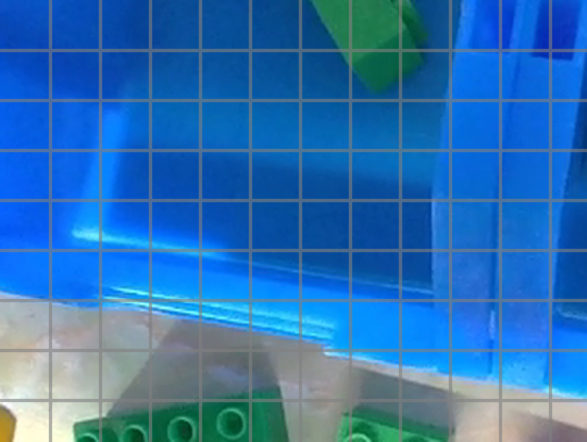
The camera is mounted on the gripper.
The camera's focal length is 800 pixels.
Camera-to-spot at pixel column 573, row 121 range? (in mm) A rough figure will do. 129 millimetres
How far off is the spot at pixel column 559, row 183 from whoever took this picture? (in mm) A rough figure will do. 129 millimetres
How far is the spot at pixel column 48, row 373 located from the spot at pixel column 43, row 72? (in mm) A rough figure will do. 103 millimetres
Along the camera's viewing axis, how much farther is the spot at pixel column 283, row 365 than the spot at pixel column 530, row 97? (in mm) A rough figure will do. 125 millimetres
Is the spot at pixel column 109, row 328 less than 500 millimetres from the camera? yes
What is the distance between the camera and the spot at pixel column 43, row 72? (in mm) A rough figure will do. 248 millimetres
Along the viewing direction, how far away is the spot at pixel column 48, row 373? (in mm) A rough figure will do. 284 millimetres
